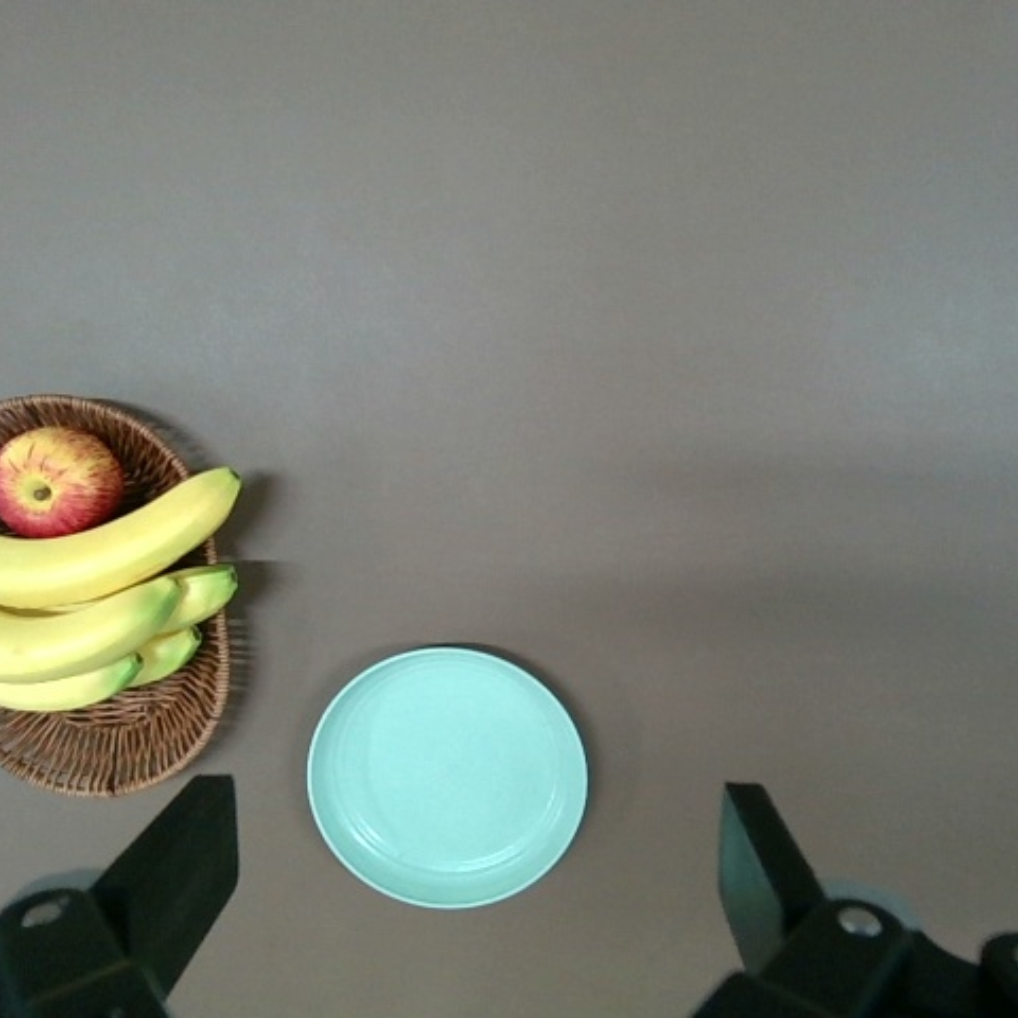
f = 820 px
Tell me if the pale mint plate is wider than 400 millimetres.
1. No
2. Yes
Answer:
1. No
How far back from the lens is the pale mint plate?
1. 601 millimetres
2. 355 millimetres
Answer:
1. 601 millimetres
